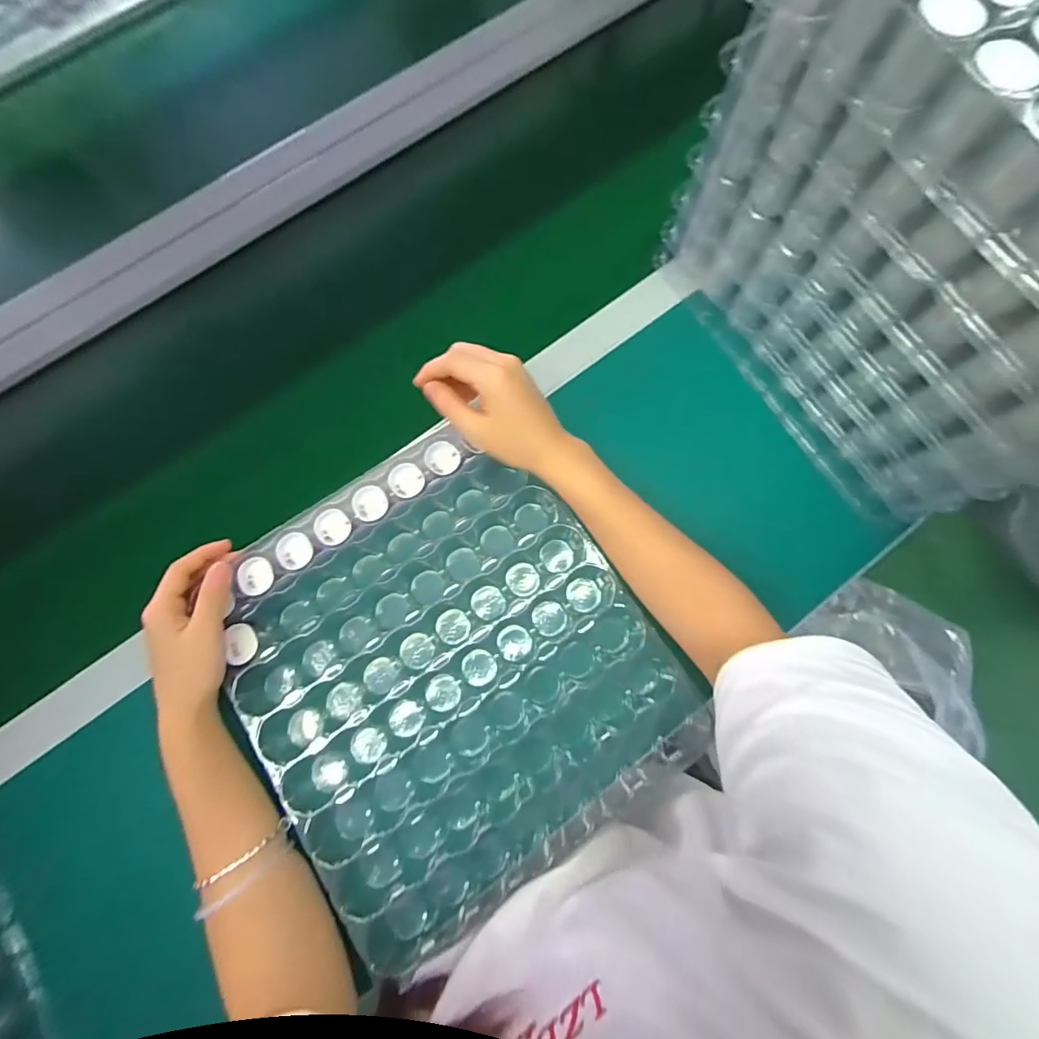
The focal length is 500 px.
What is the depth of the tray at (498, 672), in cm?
40.1
